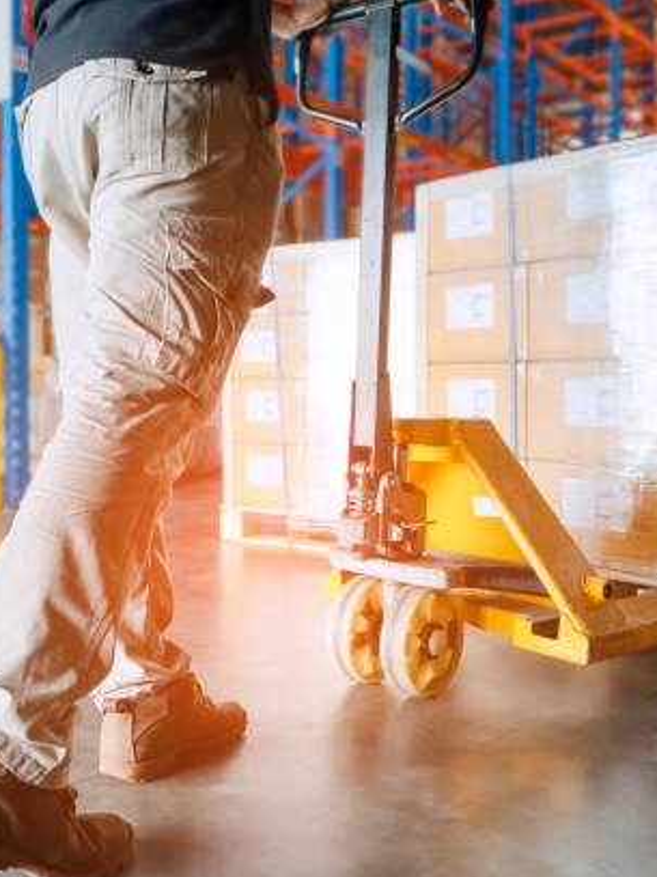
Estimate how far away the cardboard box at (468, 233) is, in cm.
298.6
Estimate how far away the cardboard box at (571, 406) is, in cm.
274.4
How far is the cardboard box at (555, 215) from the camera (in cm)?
274.6
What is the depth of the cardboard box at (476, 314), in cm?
297.9
